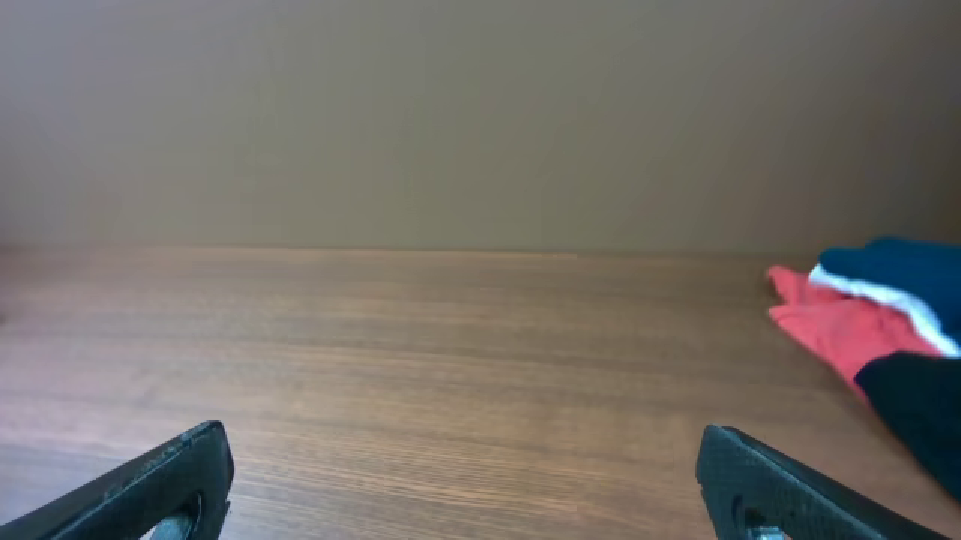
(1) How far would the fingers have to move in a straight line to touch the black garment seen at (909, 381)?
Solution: 14.3in
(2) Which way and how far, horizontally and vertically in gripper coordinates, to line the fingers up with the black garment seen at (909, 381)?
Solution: 11.2in right; 5.0in down
